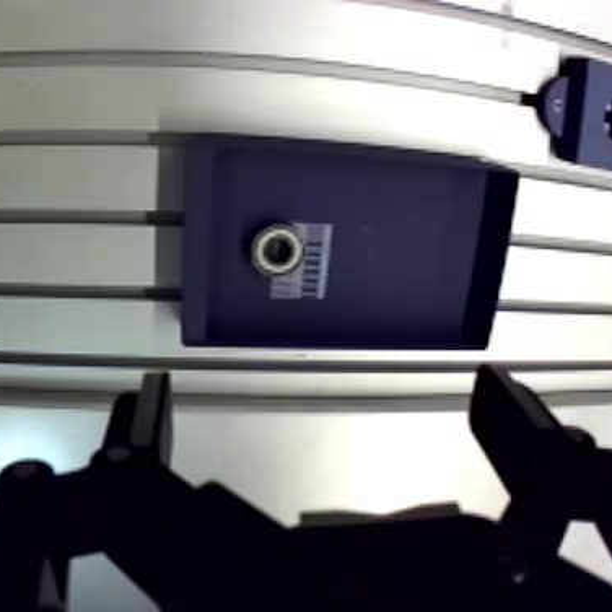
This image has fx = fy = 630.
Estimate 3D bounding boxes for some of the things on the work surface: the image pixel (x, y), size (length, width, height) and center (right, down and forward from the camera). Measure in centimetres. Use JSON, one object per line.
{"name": "dark plastic tray", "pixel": [419, 248], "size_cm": [21.3, 13.4, 3.0], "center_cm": [2.9, -3.4, 39.4]}

